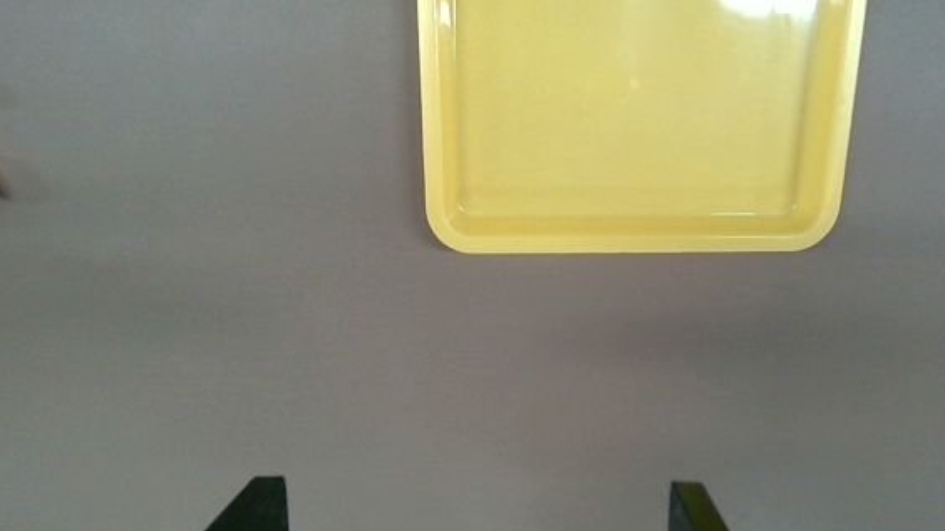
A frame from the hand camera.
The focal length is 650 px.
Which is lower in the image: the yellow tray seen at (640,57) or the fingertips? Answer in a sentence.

In the image, the fingertips appear lower than the yellow tray seen at (640,57).

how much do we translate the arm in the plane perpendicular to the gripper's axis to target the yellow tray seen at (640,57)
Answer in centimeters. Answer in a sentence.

I'd say 10.4 cm right and 17.6 cm up.

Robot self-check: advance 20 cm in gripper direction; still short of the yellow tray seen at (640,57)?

yep

